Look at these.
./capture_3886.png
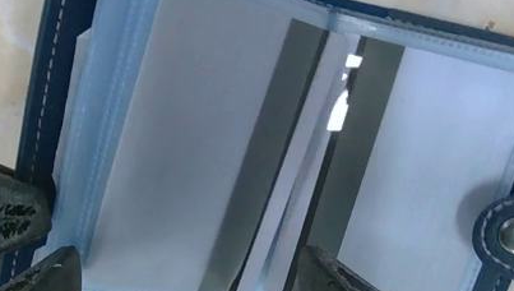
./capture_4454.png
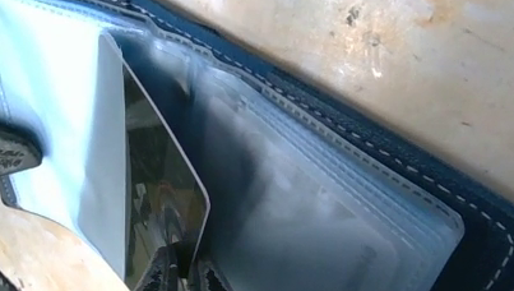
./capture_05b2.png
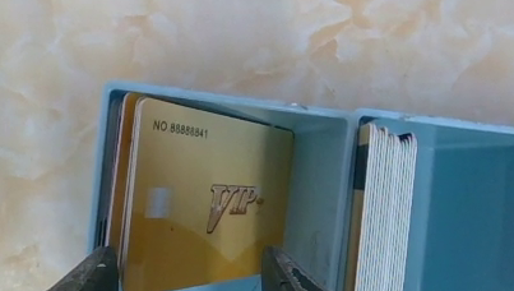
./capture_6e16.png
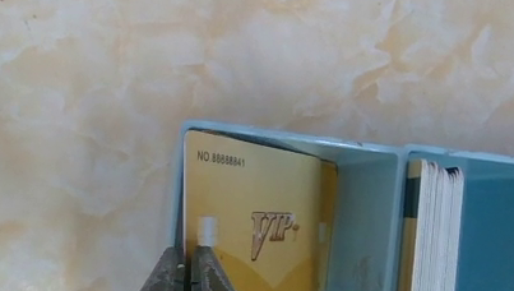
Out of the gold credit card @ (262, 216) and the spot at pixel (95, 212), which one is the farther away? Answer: spot at pixel (95, 212)
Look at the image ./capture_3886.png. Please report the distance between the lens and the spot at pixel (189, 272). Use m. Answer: 0.155
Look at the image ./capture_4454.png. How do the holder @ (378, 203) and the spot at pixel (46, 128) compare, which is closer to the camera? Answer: holder @ (378, 203)
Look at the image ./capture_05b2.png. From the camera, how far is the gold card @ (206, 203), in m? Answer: 0.167
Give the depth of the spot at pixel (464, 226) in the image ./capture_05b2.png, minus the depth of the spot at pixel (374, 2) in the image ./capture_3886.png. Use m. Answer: 0.050
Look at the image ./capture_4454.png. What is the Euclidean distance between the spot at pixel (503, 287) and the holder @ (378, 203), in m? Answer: 0.025
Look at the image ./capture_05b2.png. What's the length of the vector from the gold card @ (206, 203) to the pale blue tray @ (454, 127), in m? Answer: 0.081
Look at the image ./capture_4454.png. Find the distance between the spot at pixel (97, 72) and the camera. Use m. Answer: 0.146
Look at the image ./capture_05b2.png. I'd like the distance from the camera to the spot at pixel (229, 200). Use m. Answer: 0.176
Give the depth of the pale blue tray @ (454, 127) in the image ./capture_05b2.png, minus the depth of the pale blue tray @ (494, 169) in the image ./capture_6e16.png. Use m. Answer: -0.037
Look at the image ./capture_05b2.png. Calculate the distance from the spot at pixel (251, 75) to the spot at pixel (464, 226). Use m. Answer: 0.105
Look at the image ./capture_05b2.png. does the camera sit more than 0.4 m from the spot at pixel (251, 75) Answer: No
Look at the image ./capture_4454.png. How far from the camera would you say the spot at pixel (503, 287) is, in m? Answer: 0.096
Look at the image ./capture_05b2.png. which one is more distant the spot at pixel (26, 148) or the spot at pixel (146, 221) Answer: spot at pixel (26, 148)
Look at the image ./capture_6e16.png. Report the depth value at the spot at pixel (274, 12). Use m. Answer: 0.257
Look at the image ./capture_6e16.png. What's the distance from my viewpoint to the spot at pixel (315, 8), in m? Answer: 0.262
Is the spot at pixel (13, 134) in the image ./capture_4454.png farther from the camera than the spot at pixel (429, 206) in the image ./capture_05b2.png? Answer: No
